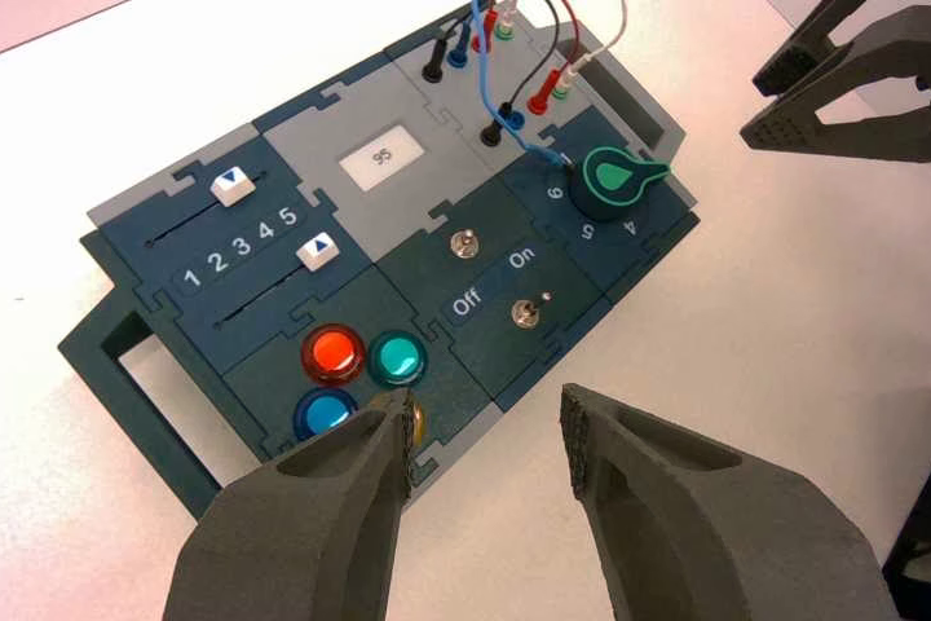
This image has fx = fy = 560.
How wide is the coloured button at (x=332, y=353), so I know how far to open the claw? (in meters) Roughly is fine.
0.03
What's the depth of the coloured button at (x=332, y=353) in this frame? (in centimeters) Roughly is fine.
28
